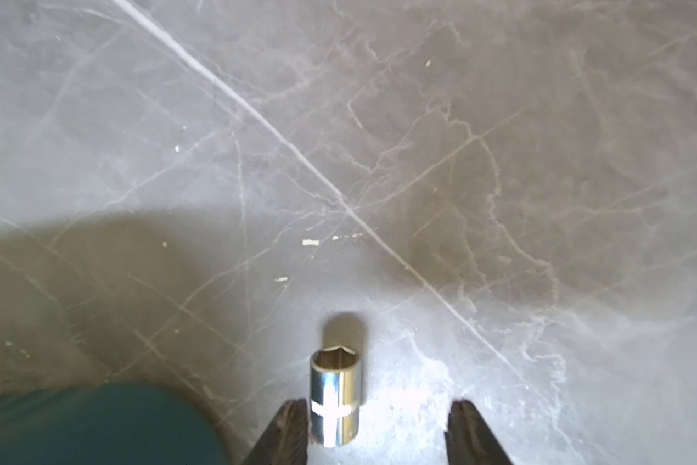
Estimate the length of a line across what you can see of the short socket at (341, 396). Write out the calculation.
True size ~ 1.9 cm
Opposite edges: (309, 396), (361, 396)
Size in pixels = 361 - 309 = 52 px
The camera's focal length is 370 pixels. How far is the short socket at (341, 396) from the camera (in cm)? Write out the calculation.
Distance from the camera = focal length * true size / size in pixels = 370 * 1.9 / 52 = 13.5 cm
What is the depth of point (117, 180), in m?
0.14
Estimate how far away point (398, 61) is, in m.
0.13
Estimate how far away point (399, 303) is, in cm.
13.5
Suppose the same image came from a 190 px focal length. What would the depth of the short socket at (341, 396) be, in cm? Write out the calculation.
Distance from the camera = focal length * true size / size in pixels = 190 * 1.9 / 52 = 6.9 cm
